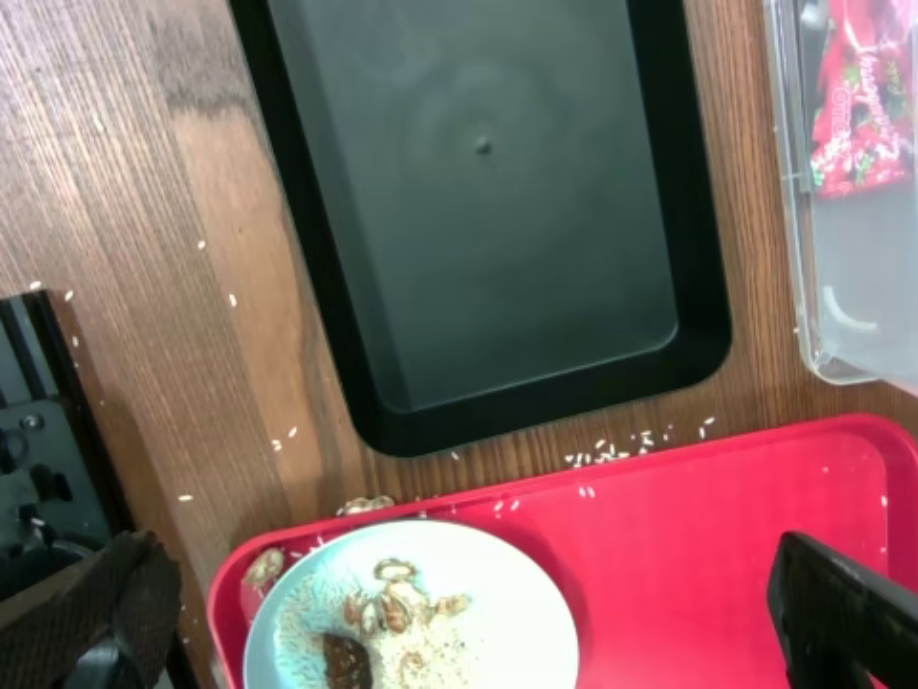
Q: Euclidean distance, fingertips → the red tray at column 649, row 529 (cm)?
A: 29.3
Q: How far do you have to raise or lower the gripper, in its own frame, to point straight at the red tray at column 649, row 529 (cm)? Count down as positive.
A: 18.2
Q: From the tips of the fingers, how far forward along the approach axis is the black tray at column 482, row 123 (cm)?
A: 25.5
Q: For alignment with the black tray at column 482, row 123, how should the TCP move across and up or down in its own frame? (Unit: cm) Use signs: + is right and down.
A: (0.4, -3.6)
